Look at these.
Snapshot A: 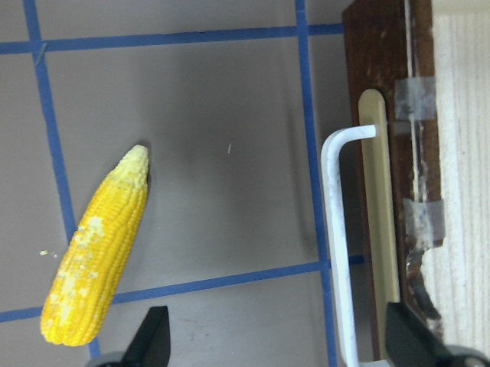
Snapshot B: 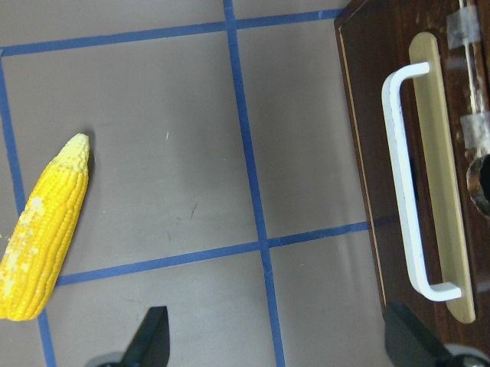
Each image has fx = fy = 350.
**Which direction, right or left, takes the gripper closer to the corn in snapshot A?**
Left

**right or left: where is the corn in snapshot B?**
Left

